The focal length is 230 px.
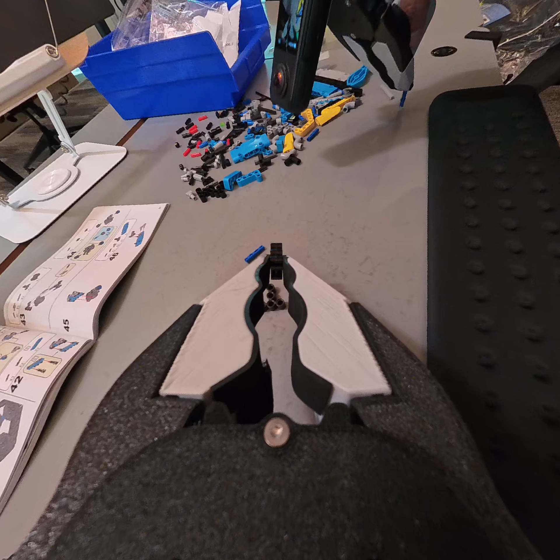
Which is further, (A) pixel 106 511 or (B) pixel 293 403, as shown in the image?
(B) pixel 293 403

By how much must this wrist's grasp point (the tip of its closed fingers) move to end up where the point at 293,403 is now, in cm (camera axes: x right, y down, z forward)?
(0.9, 10.1, 1.3)

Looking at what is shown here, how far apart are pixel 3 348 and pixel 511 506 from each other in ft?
1.28

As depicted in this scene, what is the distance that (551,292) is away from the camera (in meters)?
0.15

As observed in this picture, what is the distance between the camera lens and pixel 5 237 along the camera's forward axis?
34.8 centimetres

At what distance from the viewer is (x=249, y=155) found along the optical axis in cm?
32.5

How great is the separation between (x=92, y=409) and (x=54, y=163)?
491 mm

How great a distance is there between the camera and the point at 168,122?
1.450 feet

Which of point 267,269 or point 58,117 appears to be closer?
point 267,269

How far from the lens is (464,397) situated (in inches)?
5.24

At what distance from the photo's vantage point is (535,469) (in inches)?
4.41

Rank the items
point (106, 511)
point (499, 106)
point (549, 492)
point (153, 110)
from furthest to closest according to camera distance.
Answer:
point (153, 110)
point (499, 106)
point (549, 492)
point (106, 511)

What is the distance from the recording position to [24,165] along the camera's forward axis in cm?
203.2

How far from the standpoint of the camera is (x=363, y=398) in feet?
0.21

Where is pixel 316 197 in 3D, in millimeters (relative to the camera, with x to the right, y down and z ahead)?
(41, -93, 264)

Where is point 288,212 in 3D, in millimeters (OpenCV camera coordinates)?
(9, -75, 261)

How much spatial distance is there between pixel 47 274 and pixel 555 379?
0.44m

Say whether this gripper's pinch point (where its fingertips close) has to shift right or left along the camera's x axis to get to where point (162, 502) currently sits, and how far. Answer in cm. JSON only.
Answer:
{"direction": "left", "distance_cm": 2.1}

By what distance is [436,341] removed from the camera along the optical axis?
0.16m

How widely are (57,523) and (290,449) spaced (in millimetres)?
44

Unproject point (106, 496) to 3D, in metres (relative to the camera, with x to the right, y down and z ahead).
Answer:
(-0.031, 0.039, 0.042)

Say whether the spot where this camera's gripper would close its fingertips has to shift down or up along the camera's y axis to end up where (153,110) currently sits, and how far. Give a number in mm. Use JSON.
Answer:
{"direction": "up", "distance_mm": 313}

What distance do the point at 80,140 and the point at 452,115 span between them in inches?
25.57

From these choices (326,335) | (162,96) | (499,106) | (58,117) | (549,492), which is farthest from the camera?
(162,96)

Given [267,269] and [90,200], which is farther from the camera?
[90,200]

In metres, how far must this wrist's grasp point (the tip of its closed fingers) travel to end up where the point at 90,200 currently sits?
0.37
